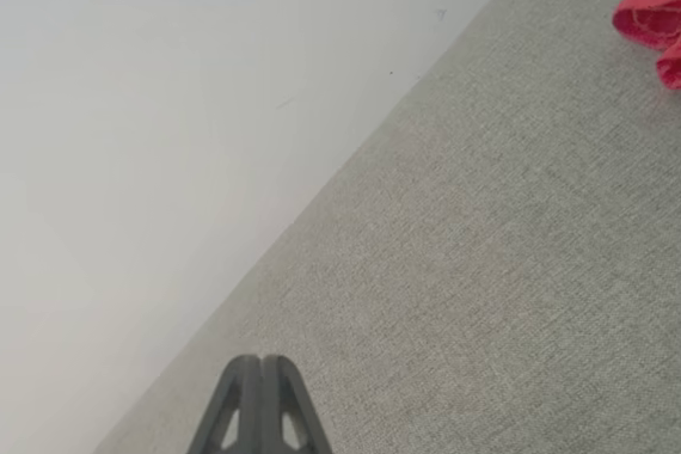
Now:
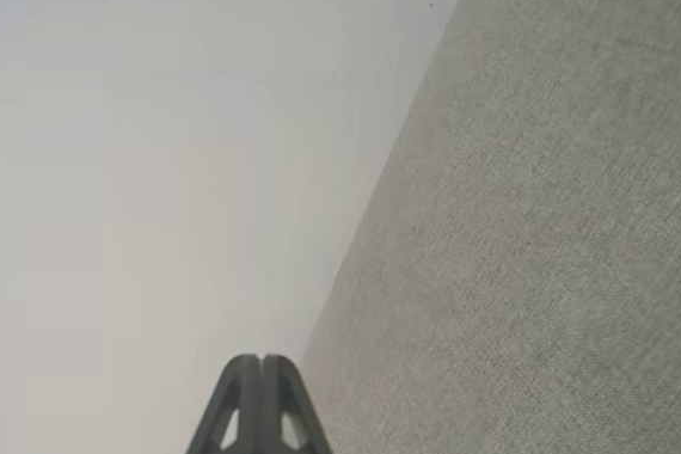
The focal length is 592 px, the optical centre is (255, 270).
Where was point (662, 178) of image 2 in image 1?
[548, 296]
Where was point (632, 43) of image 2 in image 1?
[556, 177]
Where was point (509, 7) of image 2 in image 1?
[464, 106]
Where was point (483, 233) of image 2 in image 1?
[387, 293]
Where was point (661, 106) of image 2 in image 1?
[564, 237]
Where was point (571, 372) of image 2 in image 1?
[431, 433]
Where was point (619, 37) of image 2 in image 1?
[547, 168]
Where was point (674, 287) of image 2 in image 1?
[533, 386]
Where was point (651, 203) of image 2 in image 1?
[534, 313]
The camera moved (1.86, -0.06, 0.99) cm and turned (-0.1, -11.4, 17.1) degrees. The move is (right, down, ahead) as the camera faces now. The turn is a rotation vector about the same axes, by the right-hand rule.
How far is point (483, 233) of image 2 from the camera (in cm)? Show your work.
In image 1: (387, 293)
Lens distortion: small
With the camera's turn undone = (387, 293) rotated by (0.1, 11.4, -17.1) degrees = (517, 233)
Shift in x = 517 - 483 = 34 px
Pixels from centre = 517 - 255 = 262 px
Depth = (focal length * move right - pixels from centre * move ahead) / shift = (592 * 1.86 - 262 * 0.99) / 34 = (1101.12 - 259.38) / 34 = 841.74 / 34 = 24.8 cm
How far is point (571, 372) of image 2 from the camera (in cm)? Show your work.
In image 1: (431, 433)
Lens distortion: small
With the camera's turn undone = (431, 433) rotated by (0.1, 11.4, -17.1) degrees = (613, 364)
Shift in x = 613 - 571 = 42 px
Pixels from centre = 613 - 255 = 358 px
Depth = (focal length * move right - pixels from centre * move ahead) / shift = (592 * 1.86 - 358 * 0.99) / 42 = (1101.12 - 354.42) / 42 = 746.7 / 42 = 17.8 cm
